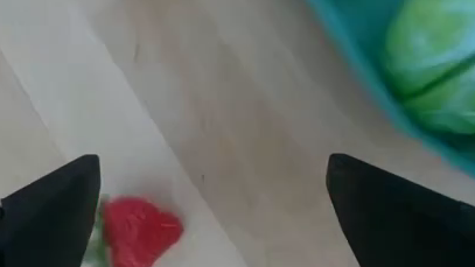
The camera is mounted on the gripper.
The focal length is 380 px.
Prompt: In this picture, the red strawberry at pixel [142, 233] is left of the gripper or right?
a) left b) right
Response: a

Prompt: What forward advance puts the fingertips level with the red strawberry at pixel [142, 233]?
a) 26 millimeters b) 63 millimeters c) 100 millimeters d) 40 millimeters
Response: a

Prompt: Which vertical adjustment, up or down in the camera picture, aims the jaws straight at the red strawberry at pixel [142, 233]?
a) up b) down
Response: b

